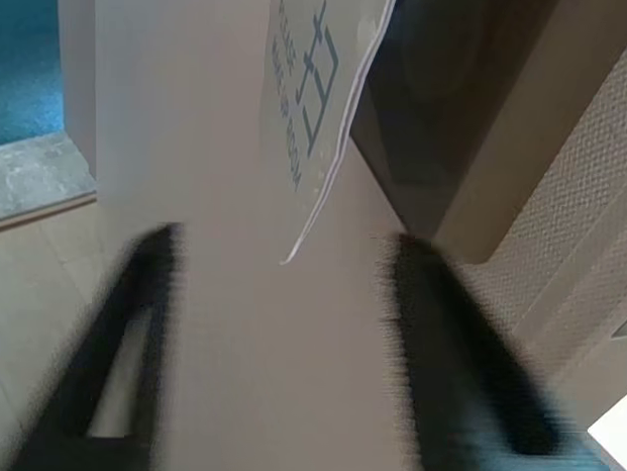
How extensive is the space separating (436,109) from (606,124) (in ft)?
0.13

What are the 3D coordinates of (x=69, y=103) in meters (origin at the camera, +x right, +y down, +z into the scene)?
(-0.533, -0.286, 1.379)

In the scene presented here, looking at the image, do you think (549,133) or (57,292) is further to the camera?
(57,292)

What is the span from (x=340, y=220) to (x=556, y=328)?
0.14 meters

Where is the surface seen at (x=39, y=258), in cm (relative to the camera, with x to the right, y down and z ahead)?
(-53.7, 4.3, 121.7)

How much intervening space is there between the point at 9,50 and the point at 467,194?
1.79m

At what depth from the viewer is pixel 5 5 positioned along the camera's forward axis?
5.955 ft

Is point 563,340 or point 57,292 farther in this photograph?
point 57,292

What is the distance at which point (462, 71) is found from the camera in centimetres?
16.7

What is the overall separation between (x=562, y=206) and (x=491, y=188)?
1.7cm

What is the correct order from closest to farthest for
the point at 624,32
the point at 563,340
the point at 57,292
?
the point at 624,32, the point at 563,340, the point at 57,292

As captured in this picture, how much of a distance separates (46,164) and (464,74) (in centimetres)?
136.8

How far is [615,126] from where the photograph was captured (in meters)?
0.15

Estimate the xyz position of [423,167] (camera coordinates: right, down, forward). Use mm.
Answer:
(29, -18, 184)

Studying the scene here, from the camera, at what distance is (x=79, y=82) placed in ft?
4.15

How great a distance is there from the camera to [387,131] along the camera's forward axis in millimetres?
199

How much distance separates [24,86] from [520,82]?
65.11 inches

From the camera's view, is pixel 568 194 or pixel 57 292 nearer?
pixel 568 194

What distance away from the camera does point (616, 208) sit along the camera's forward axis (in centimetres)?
15.6

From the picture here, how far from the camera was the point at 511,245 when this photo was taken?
18.1cm

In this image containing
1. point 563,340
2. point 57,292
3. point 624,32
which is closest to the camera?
point 624,32

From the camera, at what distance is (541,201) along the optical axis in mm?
170

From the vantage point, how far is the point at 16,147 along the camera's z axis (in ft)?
4.59
